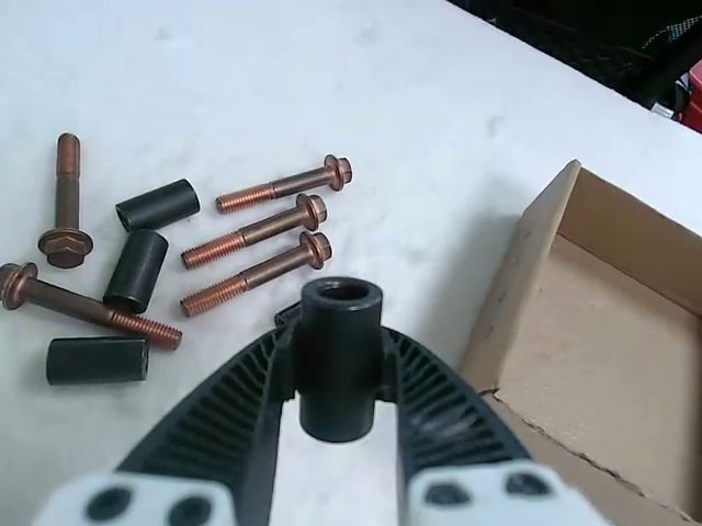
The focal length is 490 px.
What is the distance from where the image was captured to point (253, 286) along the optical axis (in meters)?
0.236

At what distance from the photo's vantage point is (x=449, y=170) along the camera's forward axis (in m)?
0.331

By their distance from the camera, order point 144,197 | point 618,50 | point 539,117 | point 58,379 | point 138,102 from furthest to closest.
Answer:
point 618,50 > point 539,117 > point 138,102 > point 144,197 > point 58,379

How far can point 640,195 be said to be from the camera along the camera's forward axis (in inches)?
14.69

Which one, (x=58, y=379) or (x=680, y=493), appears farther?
(x=680, y=493)

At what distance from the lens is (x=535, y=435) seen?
19.4 cm

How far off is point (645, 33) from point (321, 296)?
705 millimetres

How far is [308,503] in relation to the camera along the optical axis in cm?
20.0

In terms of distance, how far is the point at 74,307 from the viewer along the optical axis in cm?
20.9

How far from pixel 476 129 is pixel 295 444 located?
260 millimetres

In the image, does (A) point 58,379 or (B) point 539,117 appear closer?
(A) point 58,379

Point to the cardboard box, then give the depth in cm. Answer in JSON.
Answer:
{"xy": [527, 274], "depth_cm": 24.3}

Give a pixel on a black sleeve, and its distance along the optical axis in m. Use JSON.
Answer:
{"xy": [340, 373], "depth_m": 0.122}

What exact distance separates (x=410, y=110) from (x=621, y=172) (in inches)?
6.78

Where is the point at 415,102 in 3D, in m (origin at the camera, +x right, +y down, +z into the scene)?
(0.040, -0.119, 0.365)

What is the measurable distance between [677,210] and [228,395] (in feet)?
1.266

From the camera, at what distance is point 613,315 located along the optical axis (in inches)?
11.71

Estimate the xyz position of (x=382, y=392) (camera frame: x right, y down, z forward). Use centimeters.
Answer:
(0.5, 3.3, 12.8)

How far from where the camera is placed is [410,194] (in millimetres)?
309
